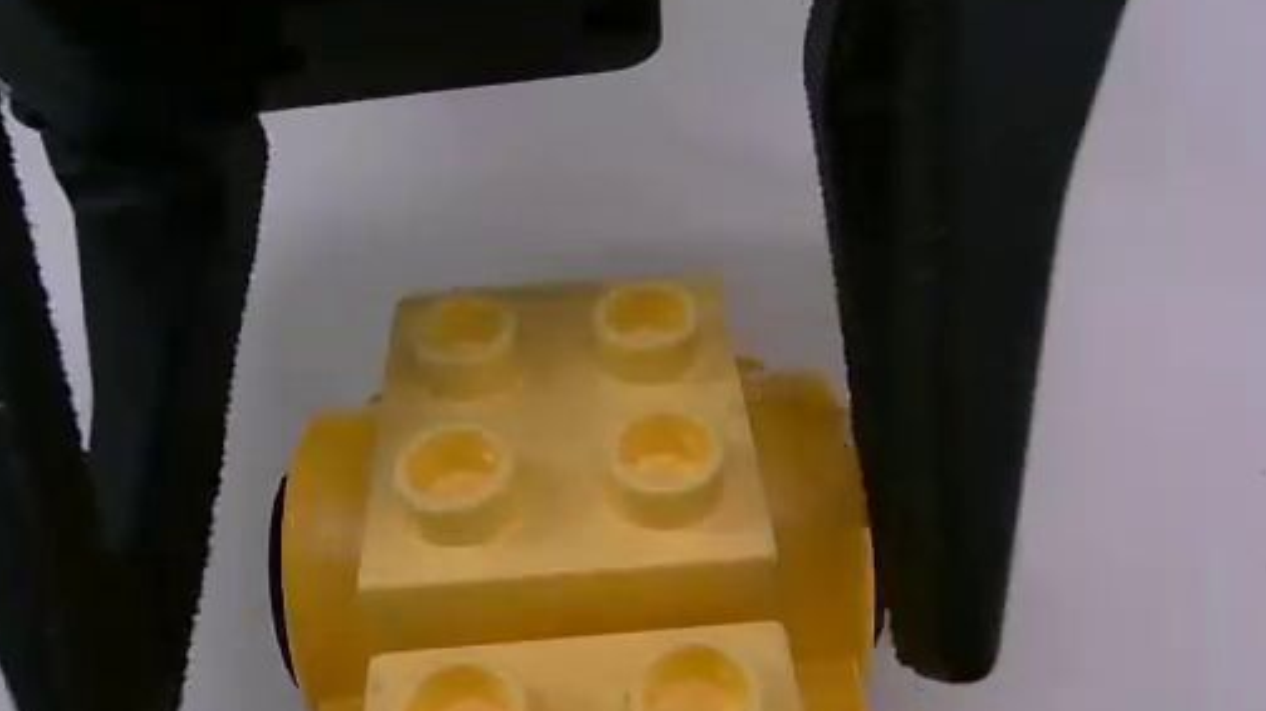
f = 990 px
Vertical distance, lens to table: 10 cm.
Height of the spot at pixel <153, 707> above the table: 3 cm.
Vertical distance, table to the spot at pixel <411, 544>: 4 cm.
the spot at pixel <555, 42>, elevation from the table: 5 cm.
